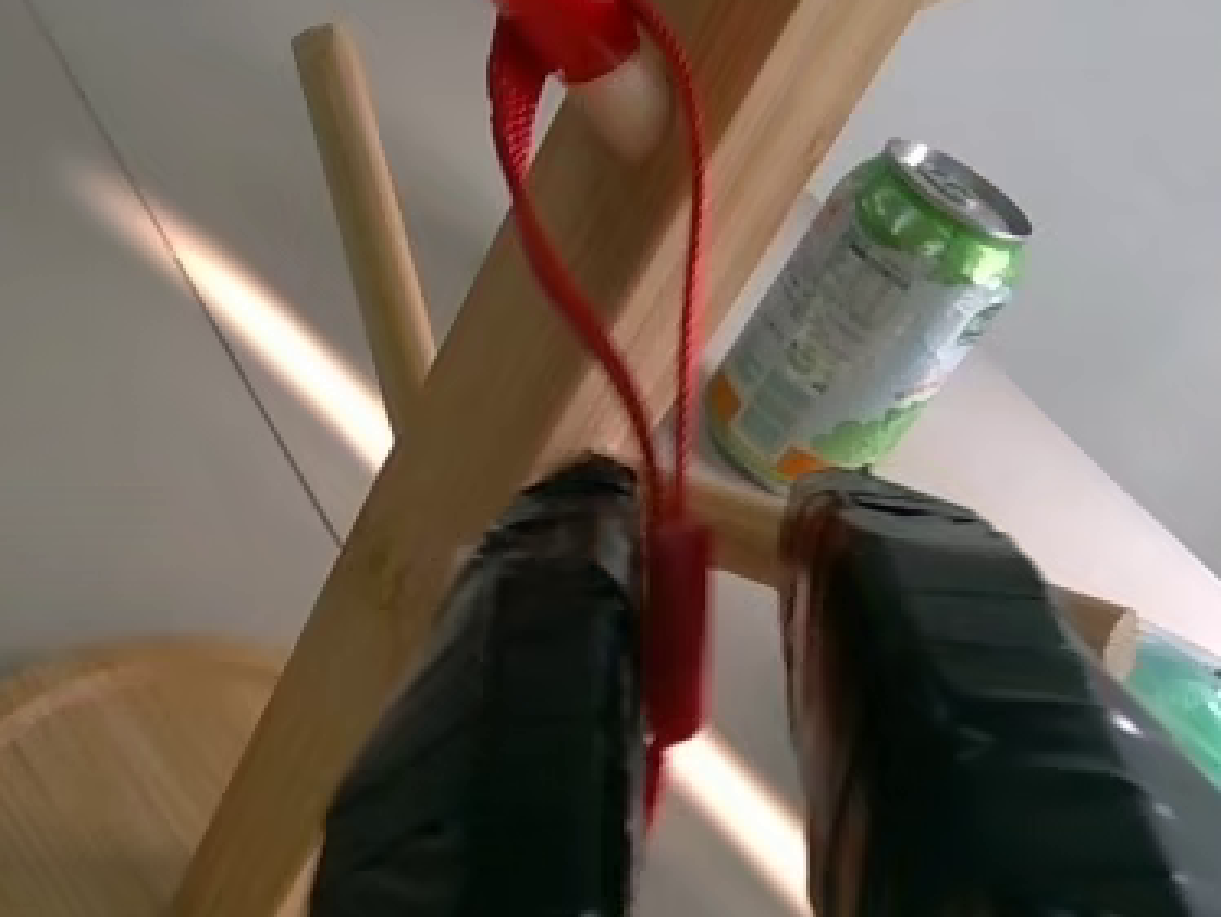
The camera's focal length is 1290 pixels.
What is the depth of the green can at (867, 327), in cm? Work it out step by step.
Real size ≈ 6.0 cm
Edges: (788, 268), (942, 383)
Size in pixels = √((942 − 788)² + (383 − 268)²) = 192 px
Distance = focal length × real size / size in pixels = 1290 × 6.0 / 192 = 40.3 cm
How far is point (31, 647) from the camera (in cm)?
23.0
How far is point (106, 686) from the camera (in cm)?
22.3
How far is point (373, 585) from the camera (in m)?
0.165
